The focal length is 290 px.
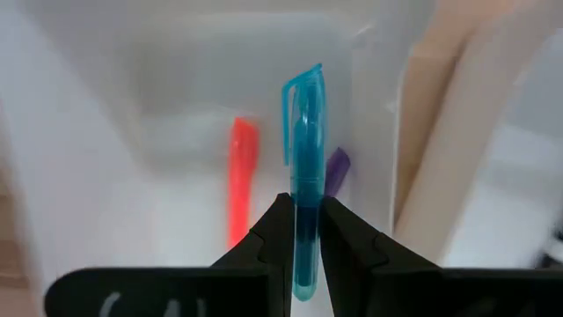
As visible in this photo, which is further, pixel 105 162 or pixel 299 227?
pixel 105 162

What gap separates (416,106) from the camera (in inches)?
6.84

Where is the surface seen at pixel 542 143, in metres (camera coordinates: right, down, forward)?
(0.163, -0.011, 0.177)

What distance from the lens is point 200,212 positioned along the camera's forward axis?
18.1 cm

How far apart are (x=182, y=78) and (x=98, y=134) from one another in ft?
0.204

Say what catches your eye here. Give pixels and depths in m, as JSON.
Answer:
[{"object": "barrel", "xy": [304, 239], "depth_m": 0.098}, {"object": "teal marker", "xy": [304, 167], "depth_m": 0.094}, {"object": "purple marker", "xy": [337, 165], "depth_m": 0.172}, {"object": "clipped cap", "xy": [303, 88], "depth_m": 0.089}, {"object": "orange-red marker", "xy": [241, 176], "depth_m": 0.172}]

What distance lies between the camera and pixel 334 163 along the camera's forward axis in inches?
6.81

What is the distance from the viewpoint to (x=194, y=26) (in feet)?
0.516

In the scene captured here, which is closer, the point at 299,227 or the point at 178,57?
the point at 299,227

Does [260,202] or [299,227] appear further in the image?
[260,202]

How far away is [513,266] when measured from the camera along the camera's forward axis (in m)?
0.195

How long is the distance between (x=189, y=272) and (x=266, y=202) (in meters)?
0.148

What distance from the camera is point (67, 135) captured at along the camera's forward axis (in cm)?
16.9

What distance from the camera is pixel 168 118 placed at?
16.7cm

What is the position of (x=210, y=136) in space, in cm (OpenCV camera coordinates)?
(-4.4, -1.5, 17.1)

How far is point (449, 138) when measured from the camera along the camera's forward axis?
6.80 inches

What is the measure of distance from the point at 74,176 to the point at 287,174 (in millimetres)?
132

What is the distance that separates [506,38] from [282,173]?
0.491 ft
